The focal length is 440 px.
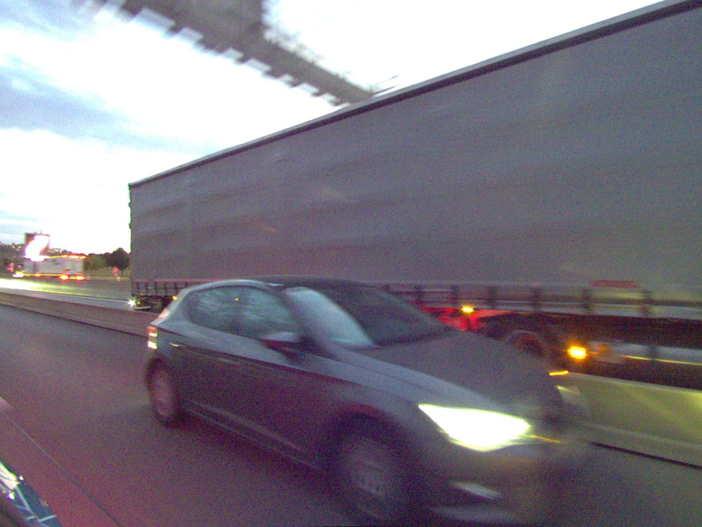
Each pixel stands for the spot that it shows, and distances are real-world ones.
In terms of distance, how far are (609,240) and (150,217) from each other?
1070cm

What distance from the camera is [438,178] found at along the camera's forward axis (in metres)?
5.82

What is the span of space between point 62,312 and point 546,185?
14.6 m

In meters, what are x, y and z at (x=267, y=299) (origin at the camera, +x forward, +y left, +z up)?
(5.40, 1.03, -0.43)

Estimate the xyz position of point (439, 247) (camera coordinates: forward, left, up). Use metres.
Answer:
(5.85, -1.19, 0.22)

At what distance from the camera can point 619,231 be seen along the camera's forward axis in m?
4.47

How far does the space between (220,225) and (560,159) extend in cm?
687

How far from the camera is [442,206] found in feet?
19.0

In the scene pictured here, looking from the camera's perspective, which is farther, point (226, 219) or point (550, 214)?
point (226, 219)

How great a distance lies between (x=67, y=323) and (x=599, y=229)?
1374cm

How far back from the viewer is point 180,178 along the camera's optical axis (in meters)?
10.6

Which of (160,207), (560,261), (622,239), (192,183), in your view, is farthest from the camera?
(160,207)

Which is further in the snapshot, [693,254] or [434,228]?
[434,228]

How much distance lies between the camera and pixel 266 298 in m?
5.47

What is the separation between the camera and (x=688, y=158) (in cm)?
407

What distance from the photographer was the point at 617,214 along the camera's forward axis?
445cm

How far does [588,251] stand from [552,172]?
3.07 ft

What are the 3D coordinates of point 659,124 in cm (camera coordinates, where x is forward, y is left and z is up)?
(425, -304, 133)

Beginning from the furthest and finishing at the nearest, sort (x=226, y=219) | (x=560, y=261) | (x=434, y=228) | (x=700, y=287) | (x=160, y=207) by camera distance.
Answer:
(x=160, y=207) > (x=226, y=219) > (x=434, y=228) > (x=560, y=261) > (x=700, y=287)

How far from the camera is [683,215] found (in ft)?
13.5

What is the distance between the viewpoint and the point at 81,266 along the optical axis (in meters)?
68.0

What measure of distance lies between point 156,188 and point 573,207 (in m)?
10.0

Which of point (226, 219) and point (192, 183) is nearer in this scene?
point (226, 219)
